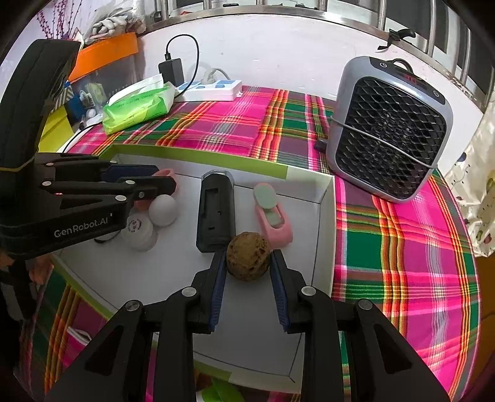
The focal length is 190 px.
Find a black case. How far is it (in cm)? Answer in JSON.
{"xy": [216, 213], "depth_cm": 13.5}
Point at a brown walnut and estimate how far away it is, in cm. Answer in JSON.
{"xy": [247, 260], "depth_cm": 10.5}
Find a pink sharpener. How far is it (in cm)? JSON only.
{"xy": [272, 213], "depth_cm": 13.4}
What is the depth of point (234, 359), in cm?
9.1
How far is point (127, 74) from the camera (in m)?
0.39
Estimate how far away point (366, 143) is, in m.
0.14
